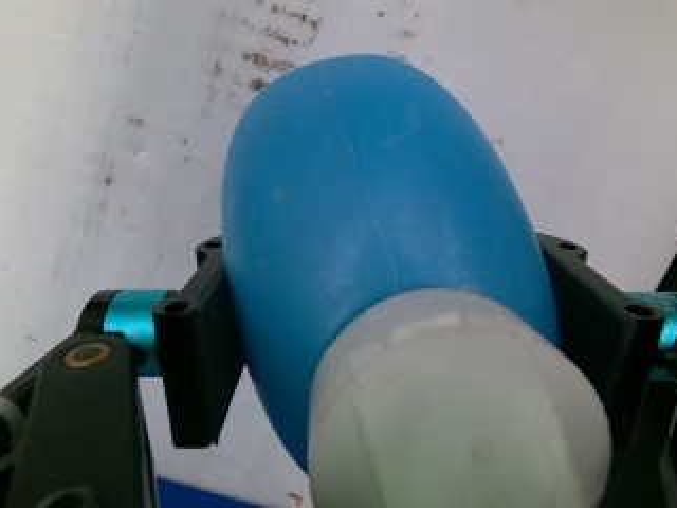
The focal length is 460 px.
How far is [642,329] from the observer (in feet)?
0.24

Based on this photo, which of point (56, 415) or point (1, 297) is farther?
point (1, 297)

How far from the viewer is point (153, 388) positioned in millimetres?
247

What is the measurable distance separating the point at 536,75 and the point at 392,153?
18.0 centimetres

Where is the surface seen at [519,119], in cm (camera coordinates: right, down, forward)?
(9.1, -6.7, 22.8)

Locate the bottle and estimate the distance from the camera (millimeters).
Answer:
[373, 191], 79 millimeters

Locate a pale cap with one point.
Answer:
(458, 413)

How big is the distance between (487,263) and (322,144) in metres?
0.04

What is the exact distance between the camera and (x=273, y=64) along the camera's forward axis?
0.703 ft

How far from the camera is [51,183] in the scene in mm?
220

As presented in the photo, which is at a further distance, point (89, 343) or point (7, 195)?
point (7, 195)

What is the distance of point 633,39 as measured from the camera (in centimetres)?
22.2

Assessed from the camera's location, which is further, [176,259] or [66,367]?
[176,259]

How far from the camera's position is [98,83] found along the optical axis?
0.21m

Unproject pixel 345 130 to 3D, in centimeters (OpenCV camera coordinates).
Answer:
(0.1, -2.3, 8.4)

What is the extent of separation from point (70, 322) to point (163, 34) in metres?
0.15

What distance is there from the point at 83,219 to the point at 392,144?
0.642 feet

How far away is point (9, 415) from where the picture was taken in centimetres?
6.6

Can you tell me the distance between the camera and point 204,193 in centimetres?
22.6
